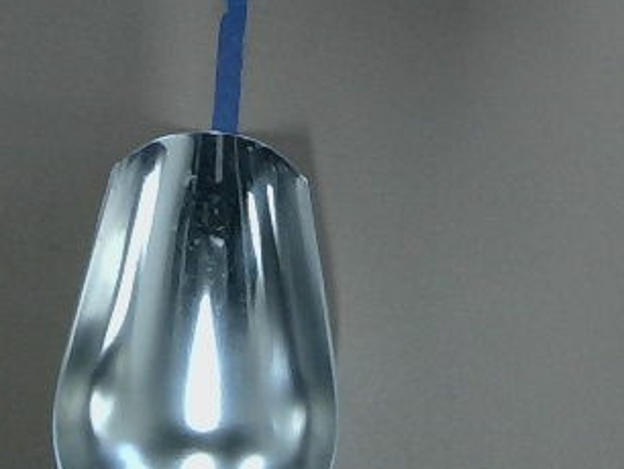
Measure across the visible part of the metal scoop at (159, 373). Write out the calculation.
Actual span ≈ 9.7 cm
Opposite edges: (62, 373), (333, 373)
Apparent span = 333 − 62 = 271 px
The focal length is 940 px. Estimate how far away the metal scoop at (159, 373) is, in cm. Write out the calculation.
Depth = focal length × actual span ÷ apparent span = 940 × 9.7 ÷ 271 = 33.6 cm
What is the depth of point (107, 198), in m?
0.349
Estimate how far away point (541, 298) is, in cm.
35.5
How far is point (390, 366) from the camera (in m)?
0.360
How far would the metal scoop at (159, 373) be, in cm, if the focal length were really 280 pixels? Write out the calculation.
Depth = focal length × actual span ÷ apparent span = 280 × 9.7 ÷ 271 = 10.0 cm
